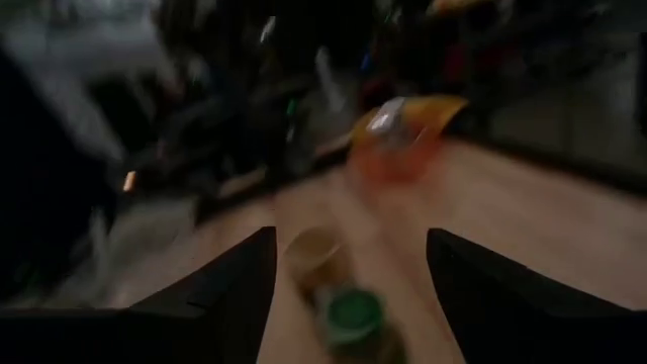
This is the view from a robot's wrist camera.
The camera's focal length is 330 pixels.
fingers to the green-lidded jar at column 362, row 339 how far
17.1 cm
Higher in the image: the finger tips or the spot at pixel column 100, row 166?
the spot at pixel column 100, row 166
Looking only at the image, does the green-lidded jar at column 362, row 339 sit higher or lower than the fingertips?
lower
